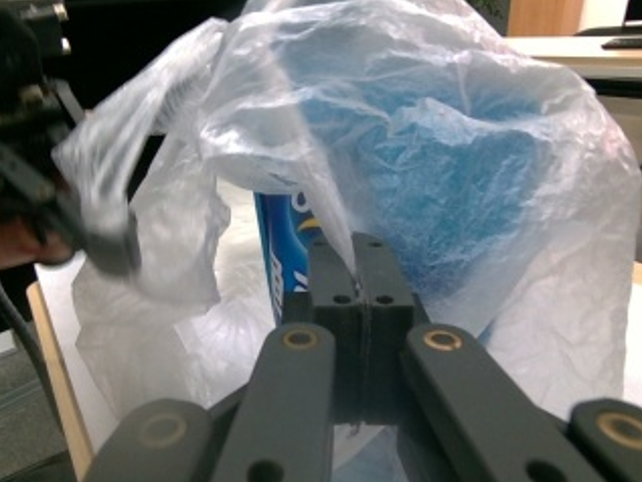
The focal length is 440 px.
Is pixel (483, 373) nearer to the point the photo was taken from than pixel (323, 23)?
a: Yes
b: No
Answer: a
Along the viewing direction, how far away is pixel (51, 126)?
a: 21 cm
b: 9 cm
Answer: a
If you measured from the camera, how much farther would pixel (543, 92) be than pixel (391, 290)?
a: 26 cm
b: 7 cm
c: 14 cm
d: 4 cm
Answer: d
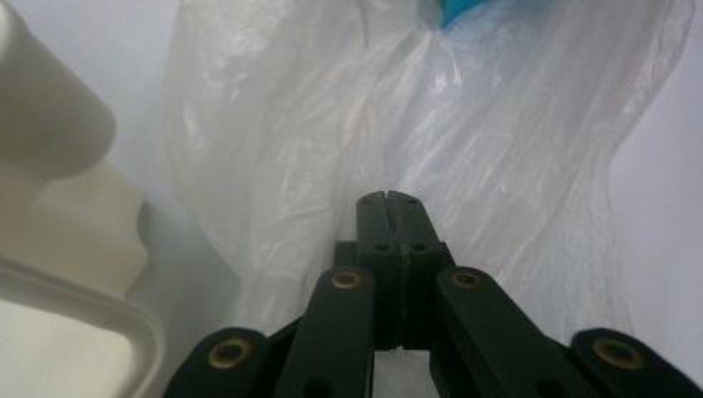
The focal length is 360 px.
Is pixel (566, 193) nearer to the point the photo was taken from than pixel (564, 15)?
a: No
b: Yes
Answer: b
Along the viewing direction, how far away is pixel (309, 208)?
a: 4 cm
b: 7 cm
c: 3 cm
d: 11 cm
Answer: d
